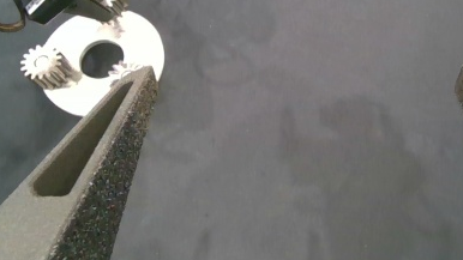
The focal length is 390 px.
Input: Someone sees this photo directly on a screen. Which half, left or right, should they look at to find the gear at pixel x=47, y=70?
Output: Left.
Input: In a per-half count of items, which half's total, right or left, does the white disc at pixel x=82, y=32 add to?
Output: Left.
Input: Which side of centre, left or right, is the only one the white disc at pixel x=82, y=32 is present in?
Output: Left.
